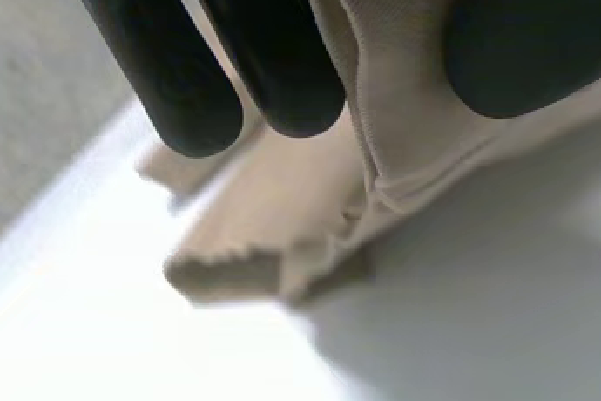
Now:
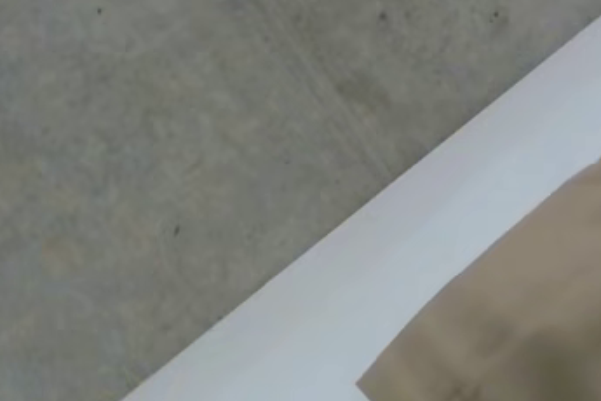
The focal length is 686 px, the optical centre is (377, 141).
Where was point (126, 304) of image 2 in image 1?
out of view
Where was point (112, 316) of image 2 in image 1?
out of view
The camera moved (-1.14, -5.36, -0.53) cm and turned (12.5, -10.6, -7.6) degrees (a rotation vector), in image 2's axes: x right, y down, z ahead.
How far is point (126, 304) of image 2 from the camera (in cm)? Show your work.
Match in image 1: out of view, so can't triangulate
Depth by eye ≈ 67.6 cm
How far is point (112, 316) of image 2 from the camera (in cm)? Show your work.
Match in image 1: out of view, so can't triangulate
Depth by eye ≈ 67.3 cm
